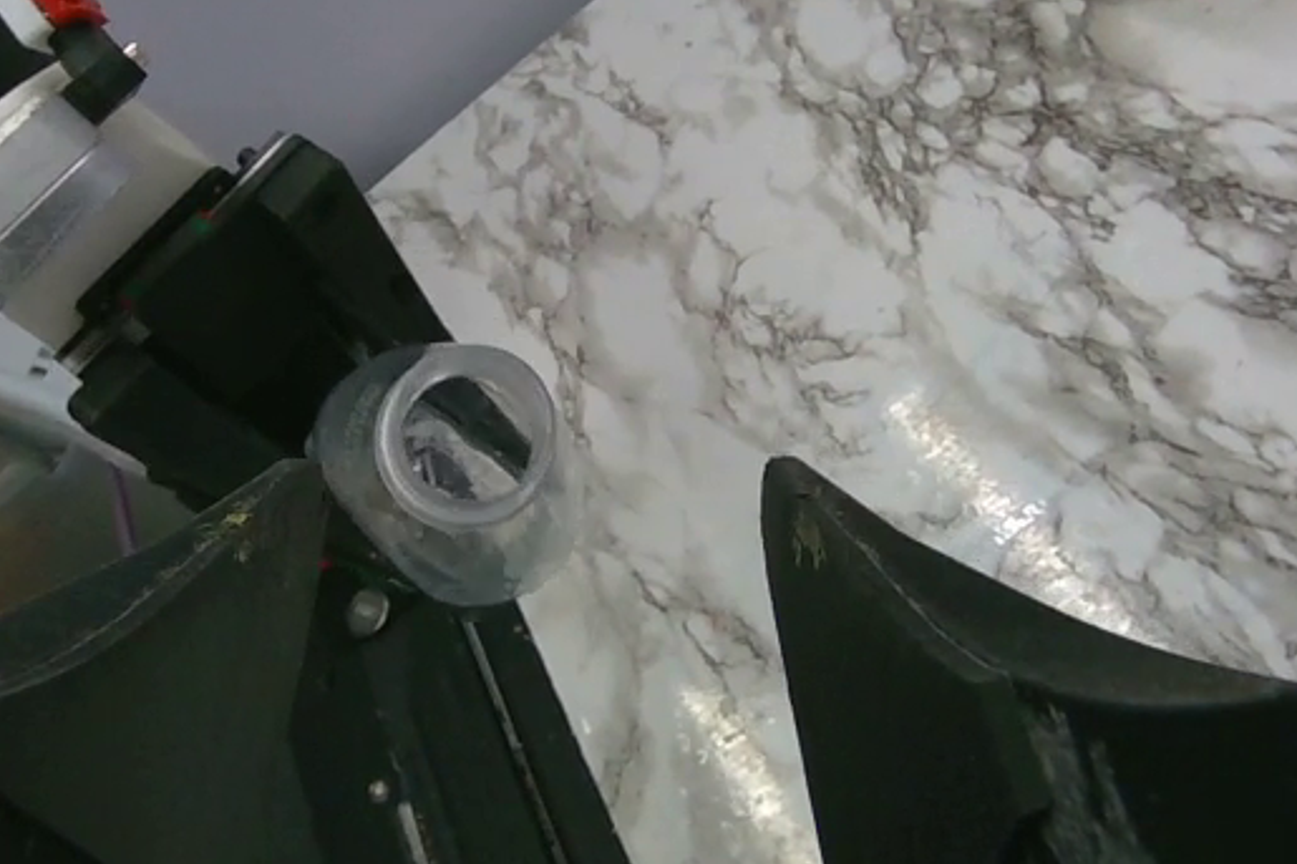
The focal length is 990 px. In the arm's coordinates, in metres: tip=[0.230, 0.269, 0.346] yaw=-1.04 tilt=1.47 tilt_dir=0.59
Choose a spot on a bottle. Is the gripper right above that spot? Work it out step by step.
Bottle: at (441, 442)
Going straight down, the gripper lands at: (960, 798)
Gap right in the picture ≈ -0.024 m
Gap up in the picture ≈ 0.015 m
Picture right, in the arm's axes = (cos(yaw), sin(yaw)) = (cos(-1.04), sin(-1.04)) = (0.506, -0.862)
Picture up, in the arm's axes = (-sin(yaw), cos(yaw)) = (0.862, 0.506)
Move = gap right × picture right + gap up × picture up = -0.024 × (0.506, -0.862) + 0.015 × (0.862, 0.506) = (0.001, 0.028) m
Target = tip + move = (0.230, 0.269) + (0.001, 0.028) = (0.231, 0.297) m
Distance to move = √(0.001² + 0.028²) = 0.028 m
Lined up (within 0.02 m)? 0.028 ≥ 0.02, so no
